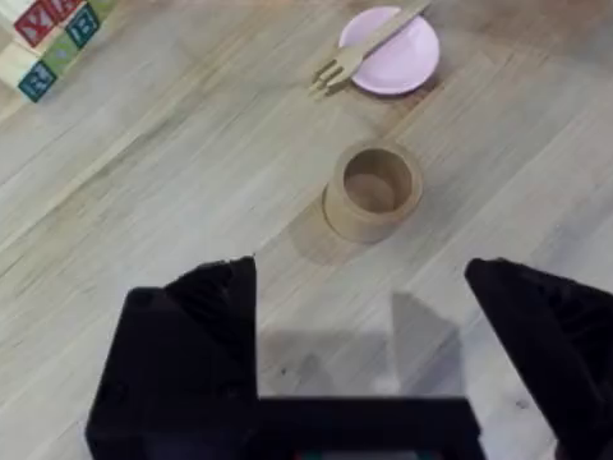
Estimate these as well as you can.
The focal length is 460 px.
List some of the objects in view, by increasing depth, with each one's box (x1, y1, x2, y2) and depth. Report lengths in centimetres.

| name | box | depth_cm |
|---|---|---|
| wooden cup | [323, 142, 423, 243] | 34.3 |
| wooden fork | [309, 0, 432, 97] | 36.4 |
| pink plate | [340, 6, 439, 95] | 37.5 |
| wooden alphabet block | [41, 32, 79, 77] | 38.5 |
| wooden alphabet block | [65, 3, 100, 49] | 38.8 |

